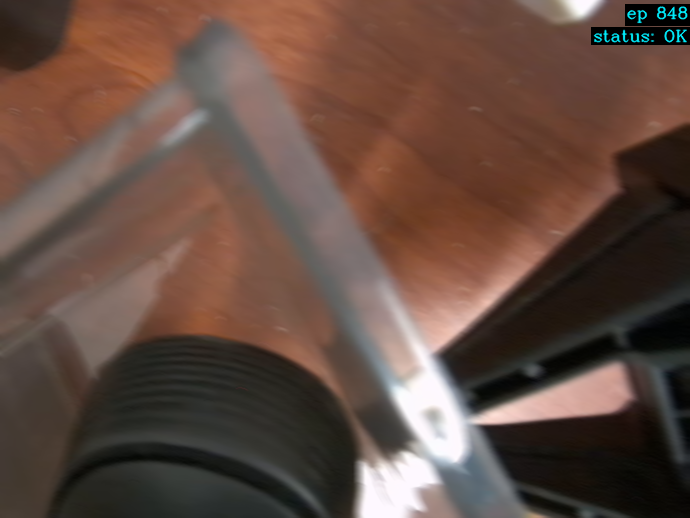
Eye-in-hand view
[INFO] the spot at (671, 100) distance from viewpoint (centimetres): 20.2
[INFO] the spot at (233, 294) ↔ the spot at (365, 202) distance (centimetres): 6.0
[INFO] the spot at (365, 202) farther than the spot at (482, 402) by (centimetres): 6.8
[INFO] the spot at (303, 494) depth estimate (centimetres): 7.7
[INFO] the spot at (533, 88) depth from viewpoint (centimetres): 19.4
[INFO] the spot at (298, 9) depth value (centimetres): 17.8
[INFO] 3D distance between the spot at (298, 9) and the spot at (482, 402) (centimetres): 13.5
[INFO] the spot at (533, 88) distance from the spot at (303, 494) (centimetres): 16.2
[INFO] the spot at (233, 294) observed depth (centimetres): 18.4
